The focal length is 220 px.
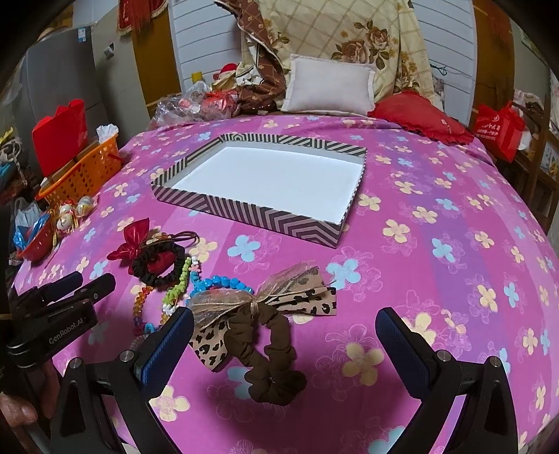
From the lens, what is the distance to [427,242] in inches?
9.21

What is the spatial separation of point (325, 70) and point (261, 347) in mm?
1095

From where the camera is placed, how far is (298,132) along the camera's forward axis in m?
0.48

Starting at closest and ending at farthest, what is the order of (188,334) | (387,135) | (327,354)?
(188,334)
(327,354)
(387,135)

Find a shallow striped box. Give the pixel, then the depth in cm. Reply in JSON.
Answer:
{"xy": [245, 213], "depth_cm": 26.0}

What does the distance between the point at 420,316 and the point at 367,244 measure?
10.5 cm

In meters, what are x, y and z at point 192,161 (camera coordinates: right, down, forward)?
(-0.184, -0.180, 0.395)

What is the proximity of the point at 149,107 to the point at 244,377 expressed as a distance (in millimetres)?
1684

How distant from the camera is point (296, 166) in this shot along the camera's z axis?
37.2cm

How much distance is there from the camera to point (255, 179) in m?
0.35

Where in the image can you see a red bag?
[496,129]

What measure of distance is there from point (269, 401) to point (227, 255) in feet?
0.54

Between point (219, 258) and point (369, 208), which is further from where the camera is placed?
point (369, 208)

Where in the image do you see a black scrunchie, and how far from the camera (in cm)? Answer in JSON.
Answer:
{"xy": [157, 265], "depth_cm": 22.6}

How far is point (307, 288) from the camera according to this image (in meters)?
0.17

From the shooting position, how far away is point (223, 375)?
0.15m

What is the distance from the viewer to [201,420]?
0.416 ft

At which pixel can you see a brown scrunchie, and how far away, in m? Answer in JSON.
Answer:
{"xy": [268, 349], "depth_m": 0.155}

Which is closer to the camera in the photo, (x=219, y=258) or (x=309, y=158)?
(x=219, y=258)

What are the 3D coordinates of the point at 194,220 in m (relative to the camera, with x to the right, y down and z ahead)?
(-0.127, -0.041, 0.295)

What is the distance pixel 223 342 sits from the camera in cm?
16.3
